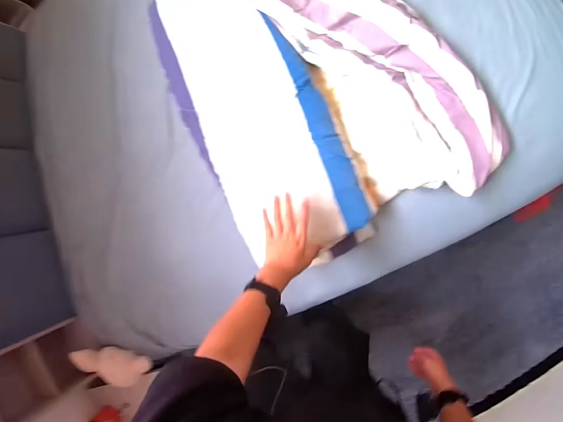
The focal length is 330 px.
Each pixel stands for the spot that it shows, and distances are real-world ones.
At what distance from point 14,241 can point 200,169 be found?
72.9cm

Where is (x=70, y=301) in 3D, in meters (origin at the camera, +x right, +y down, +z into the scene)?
(-0.642, 0.273, 0.827)

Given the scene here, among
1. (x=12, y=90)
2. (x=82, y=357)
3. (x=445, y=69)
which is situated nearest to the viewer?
(x=445, y=69)

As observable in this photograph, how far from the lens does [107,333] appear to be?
0.812 metres

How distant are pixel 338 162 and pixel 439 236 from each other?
34.8 cm

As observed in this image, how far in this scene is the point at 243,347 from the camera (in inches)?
16.86

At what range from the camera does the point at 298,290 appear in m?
0.811

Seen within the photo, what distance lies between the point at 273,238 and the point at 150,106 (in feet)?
1.781

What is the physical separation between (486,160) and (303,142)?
45.0cm

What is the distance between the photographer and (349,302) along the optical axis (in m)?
1.220

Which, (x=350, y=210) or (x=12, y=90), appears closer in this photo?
(x=350, y=210)

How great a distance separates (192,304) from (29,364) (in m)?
0.531

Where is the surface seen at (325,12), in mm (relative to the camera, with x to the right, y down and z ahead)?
(100, -482, 697)

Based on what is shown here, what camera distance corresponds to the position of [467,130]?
0.697 metres

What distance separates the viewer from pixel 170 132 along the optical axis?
0.845 m

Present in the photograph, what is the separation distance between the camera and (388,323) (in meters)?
1.210

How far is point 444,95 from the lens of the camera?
0.709 meters

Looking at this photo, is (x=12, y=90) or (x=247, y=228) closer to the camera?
(x=247, y=228)

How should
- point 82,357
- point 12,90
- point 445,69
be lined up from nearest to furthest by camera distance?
point 445,69 < point 82,357 < point 12,90

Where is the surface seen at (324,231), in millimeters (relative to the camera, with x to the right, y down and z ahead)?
(91, 44, 702)

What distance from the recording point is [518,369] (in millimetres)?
1143

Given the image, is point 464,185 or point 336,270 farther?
point 336,270

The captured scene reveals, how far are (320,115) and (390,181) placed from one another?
0.776 feet
